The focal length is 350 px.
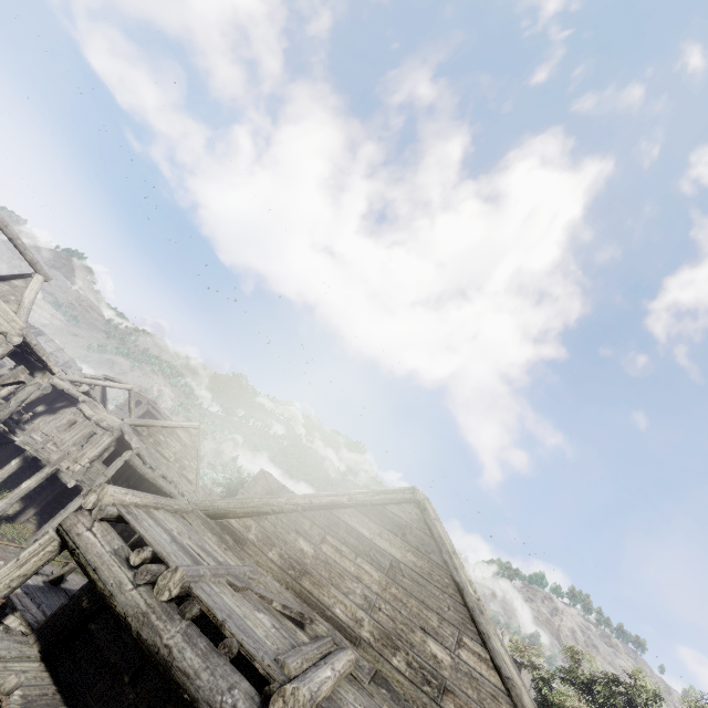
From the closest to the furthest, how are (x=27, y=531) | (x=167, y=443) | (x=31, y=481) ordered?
(x=31, y=481), (x=27, y=531), (x=167, y=443)

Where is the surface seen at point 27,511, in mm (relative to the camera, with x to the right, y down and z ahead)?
(-15410, 7431, 16688)

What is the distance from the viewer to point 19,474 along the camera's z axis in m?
18.5

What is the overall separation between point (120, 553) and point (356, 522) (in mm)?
4259

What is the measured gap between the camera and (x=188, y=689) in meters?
4.11

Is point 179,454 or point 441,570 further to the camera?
point 179,454

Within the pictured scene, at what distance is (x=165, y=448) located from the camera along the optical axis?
904 inches

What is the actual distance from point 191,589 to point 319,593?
2.74 m

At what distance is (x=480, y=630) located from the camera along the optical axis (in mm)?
6051

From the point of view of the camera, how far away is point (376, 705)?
5.24m

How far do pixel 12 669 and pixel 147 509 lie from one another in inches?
107

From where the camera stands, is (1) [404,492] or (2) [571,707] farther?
(2) [571,707]

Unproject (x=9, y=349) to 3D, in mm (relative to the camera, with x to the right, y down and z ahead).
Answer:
(-14244, -206, 14633)

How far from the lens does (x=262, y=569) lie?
23.2ft

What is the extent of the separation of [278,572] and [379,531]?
87.0 inches

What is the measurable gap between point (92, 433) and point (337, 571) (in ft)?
64.4

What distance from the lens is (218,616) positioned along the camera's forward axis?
475cm

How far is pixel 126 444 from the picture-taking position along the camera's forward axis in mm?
20375

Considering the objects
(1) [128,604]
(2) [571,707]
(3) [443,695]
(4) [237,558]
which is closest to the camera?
(1) [128,604]

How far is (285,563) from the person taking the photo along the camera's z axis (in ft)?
23.8

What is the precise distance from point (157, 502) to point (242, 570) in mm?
2178

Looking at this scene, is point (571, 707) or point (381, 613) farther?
point (571, 707)

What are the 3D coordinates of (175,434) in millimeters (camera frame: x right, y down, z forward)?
(-11750, 5275, 23281)
